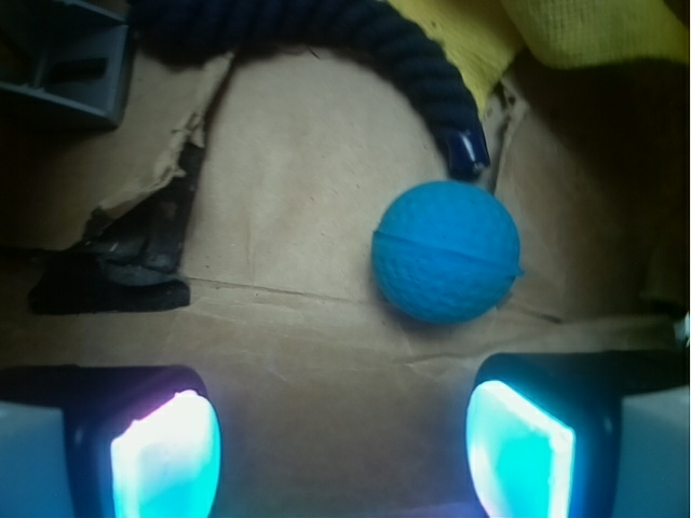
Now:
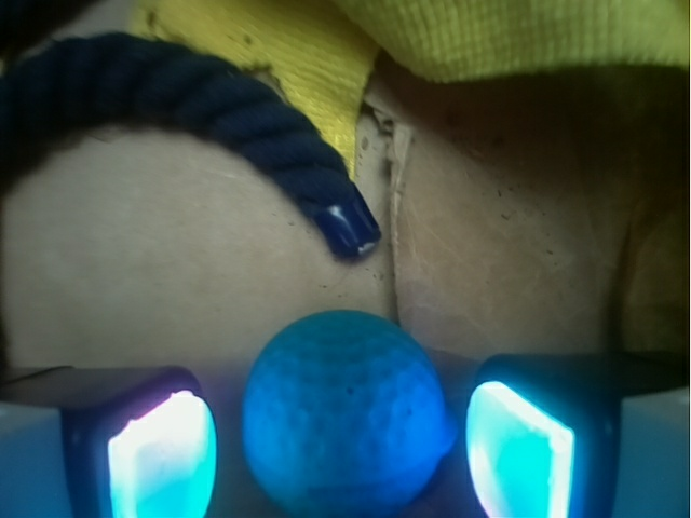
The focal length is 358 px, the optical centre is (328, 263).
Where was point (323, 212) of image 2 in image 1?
moved
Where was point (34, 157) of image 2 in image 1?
moved
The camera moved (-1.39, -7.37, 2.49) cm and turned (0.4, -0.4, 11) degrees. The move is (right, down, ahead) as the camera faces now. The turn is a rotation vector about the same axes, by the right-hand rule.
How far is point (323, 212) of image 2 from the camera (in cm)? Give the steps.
In image 1: it moved, so can't triangulate
Depth ≈ 8.3 cm
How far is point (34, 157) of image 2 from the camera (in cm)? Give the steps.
In image 1: it moved, so can't triangulate
Depth ≈ 8.6 cm
